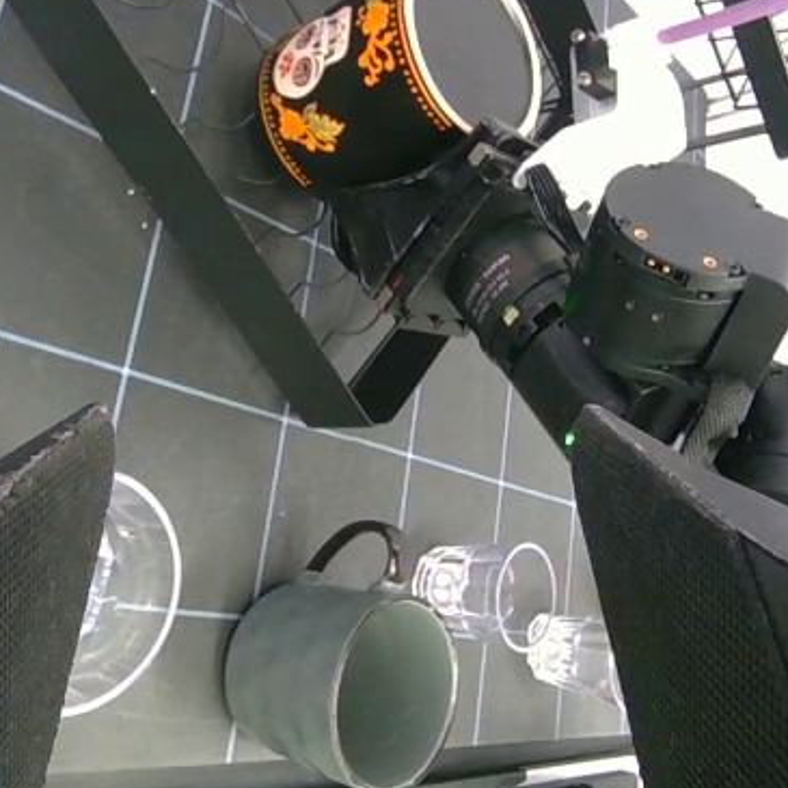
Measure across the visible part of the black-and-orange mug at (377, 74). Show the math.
Physical size ≈ 14.5 cm
Edges: (260, 115), (527, 22)
Size in pixels = √((527 - 260)² + (115 - 22)²) = 283 px
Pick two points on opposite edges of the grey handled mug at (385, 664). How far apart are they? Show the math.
Physical size ≈ 11.2 cm
Edges: (258, 601), (455, 700)
Size in pixels = √((455 - 258)² + (700 - 601)²) = 220 px
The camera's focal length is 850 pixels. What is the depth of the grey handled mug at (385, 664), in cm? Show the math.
Depth = focal length · physical size / size in pixels = 850 · 11.2 / 220 = 43.3 cm
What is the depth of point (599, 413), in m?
0.141
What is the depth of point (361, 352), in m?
0.529
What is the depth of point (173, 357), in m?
0.431
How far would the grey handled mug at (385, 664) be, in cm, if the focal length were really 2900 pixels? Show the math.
Depth = focal length · physical size / size in pixels = 2900 · 11.2 / 220 = 147.6 cm
